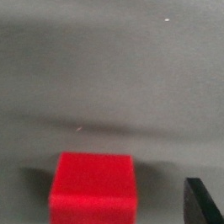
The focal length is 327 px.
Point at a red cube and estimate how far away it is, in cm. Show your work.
Location: (92, 219)
Opposite edges: (49, 207), (135, 211)
Size in the image = √((135 − 49)² + (211 − 207)²) = 86 px
Physical size ≈ 3.4 cm
Distance from the camera = focal length × physical size / size in the image = 327 × 3.4 / 86 = 12.9 cm
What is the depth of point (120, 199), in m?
0.13
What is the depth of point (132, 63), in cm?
15.3
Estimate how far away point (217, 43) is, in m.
0.15
